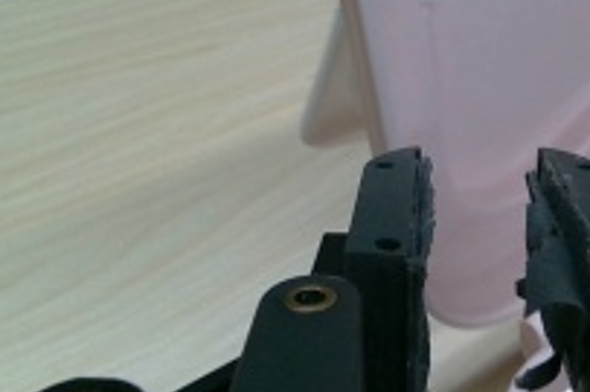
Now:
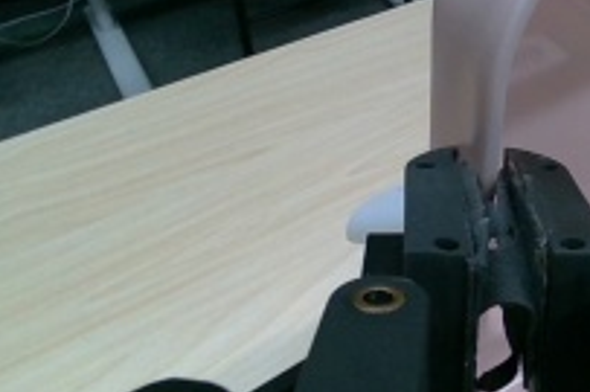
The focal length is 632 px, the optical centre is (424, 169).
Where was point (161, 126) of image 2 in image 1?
[94, 13]
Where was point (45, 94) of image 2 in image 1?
out of view
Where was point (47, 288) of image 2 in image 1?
out of view
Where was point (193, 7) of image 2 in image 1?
out of view
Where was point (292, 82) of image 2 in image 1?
out of view
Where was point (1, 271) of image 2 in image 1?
out of view
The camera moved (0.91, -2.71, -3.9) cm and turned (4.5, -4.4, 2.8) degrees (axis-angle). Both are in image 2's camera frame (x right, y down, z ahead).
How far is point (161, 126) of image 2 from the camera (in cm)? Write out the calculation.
Same point in image 1: (94, 13)
Lens distortion: small
With the camera's turn undone = (94, 13) rotated by (-4.5, 4.4, -2.8) degrees = (152, 84)
Shift in y = 84 - 126 = -42 px
Pixels from centre = 84 - 169 = -85 px
Depth = (focal length * move down - pixels from centre * move ahead) / shift = (632 * (-2.71) - (-85) * (-3.9)) / (-42) = (-1712.72 - 331.5) / (-42) = -2044.22 / (-42) = 48.7 cm
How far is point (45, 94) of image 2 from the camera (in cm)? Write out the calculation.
Same point in image 1: out of view, so can't triangulate
Estimated depth: about 153.8 cm
